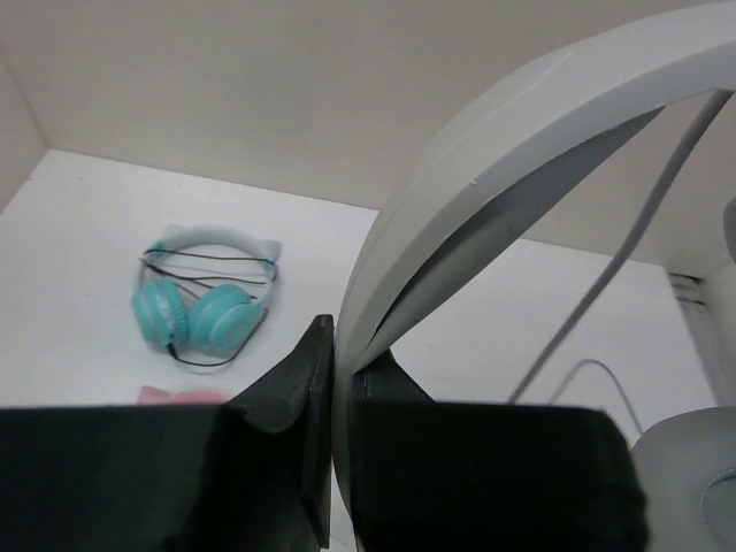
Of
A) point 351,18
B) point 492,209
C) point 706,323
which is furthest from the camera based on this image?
point 706,323

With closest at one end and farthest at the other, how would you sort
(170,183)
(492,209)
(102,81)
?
(492,209) → (102,81) → (170,183)

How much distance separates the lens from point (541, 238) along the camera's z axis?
800mm

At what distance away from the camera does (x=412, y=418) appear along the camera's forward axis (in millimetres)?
34

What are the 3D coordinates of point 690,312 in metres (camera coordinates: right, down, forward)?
(0.583, 0.058, 0.808)

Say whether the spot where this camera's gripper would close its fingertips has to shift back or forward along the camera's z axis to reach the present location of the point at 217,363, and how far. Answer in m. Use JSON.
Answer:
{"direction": "forward", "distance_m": 0.424}

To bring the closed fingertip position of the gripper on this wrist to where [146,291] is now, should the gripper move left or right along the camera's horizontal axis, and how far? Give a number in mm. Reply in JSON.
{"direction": "left", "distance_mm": 255}

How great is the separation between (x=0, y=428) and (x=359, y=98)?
2.046 feet

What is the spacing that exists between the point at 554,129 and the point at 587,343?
0.714 meters

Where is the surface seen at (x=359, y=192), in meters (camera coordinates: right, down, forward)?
(-0.014, -0.144, 0.746)

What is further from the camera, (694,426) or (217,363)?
(217,363)

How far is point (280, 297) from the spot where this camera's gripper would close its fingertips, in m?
0.511

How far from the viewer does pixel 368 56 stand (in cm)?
55.5

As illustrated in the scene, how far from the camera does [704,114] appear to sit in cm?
57.8

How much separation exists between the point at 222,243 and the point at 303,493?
641 mm

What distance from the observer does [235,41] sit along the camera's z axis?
55.3cm

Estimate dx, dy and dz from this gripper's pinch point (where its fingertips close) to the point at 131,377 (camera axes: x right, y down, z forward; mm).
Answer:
(-281, 102, 394)

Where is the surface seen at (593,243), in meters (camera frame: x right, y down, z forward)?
(0.403, -0.066, 0.801)

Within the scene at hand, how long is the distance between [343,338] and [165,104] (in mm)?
657

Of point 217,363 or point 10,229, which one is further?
point 10,229

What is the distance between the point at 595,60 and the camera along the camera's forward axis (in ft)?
0.251

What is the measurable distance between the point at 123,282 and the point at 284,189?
285 millimetres

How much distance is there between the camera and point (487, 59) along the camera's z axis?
0.546 meters

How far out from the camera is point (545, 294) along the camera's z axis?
743 mm

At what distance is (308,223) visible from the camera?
28.80 inches

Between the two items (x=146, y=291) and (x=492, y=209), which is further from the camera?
(x=146, y=291)

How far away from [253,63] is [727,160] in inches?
26.40
